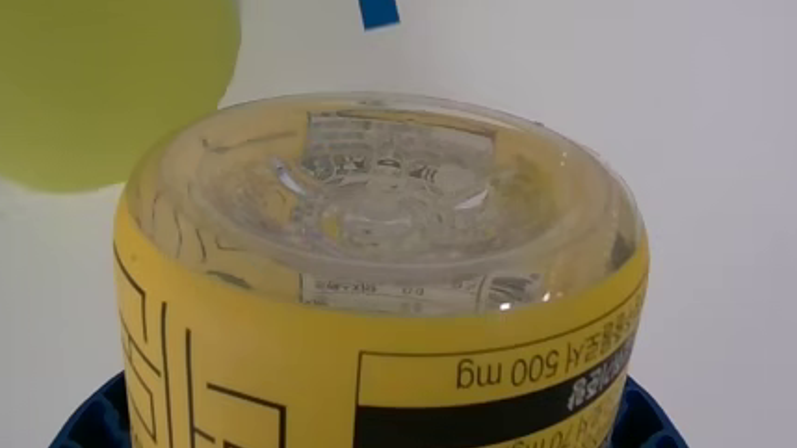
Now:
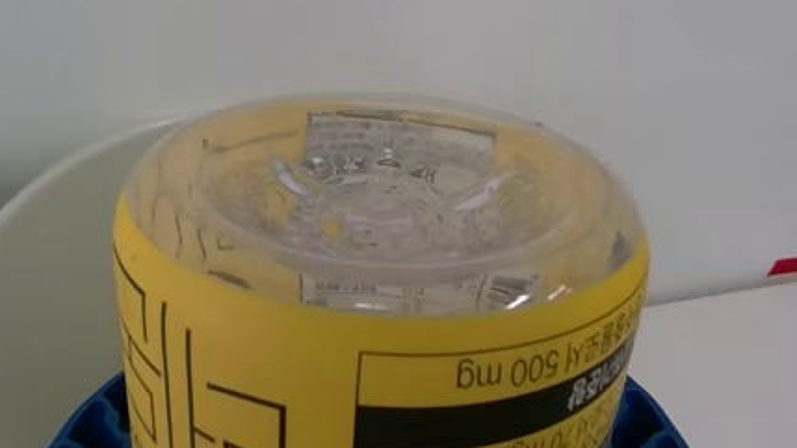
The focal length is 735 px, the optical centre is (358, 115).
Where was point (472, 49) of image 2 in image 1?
out of view
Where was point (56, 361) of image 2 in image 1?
out of view
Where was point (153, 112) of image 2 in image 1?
out of view
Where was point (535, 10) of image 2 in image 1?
out of view
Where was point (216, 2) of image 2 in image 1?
out of view
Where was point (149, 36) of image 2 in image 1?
out of view
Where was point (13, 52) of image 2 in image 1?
out of view
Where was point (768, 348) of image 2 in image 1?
out of view
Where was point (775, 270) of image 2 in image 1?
out of view
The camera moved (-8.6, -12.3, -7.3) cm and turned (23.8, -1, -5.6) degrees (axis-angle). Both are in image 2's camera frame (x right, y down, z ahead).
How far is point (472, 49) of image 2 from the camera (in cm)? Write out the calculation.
Same point in image 1: out of view, so can't triangulate
Depth by eye ~ 37.8 cm
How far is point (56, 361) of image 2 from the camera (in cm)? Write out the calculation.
Same point in image 1: out of view, so can't triangulate
Depth by eye ~ 34.6 cm
